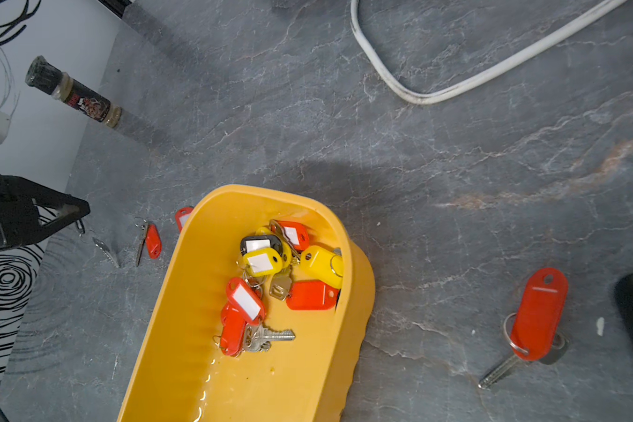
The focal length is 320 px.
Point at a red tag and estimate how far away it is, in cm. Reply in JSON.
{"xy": [539, 314], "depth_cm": 16.9}
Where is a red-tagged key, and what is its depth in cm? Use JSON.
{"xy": [245, 300], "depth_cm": 27.5}
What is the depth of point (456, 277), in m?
0.206
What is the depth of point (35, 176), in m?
0.562
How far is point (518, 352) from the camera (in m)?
0.171
